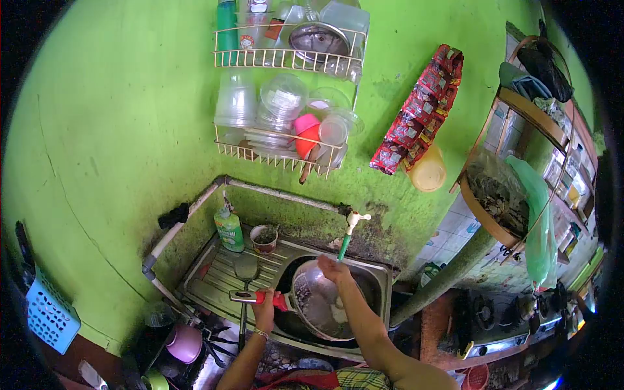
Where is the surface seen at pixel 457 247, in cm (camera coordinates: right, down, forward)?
(69.6, 21.6, 71.3)

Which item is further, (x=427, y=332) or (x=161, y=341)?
(x=427, y=332)

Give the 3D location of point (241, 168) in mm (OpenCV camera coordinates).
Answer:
(-232, -114, 675)

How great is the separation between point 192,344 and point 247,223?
1.925ft

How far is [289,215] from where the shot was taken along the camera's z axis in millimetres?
746

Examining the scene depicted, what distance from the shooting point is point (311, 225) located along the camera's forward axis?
2.425ft

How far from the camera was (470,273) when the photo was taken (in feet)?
2.594

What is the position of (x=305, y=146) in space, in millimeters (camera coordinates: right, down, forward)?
(-4, -125, 448)

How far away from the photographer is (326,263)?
64.0 cm

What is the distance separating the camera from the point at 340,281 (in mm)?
529

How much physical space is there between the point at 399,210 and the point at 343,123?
0.348 metres

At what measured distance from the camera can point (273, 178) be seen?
0.654 metres

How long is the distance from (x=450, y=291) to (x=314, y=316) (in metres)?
0.912

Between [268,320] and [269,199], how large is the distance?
427mm

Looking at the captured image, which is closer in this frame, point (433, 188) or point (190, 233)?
point (433, 188)

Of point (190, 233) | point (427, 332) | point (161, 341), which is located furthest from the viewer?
point (427, 332)

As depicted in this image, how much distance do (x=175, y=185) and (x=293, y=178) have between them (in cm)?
37.1

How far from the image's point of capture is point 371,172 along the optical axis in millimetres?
541

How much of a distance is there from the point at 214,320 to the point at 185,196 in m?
0.693

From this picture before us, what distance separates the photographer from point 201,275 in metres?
0.639

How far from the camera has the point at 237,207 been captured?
2.658 feet

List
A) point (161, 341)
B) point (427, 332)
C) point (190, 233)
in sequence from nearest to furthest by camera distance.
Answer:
point (161, 341)
point (190, 233)
point (427, 332)
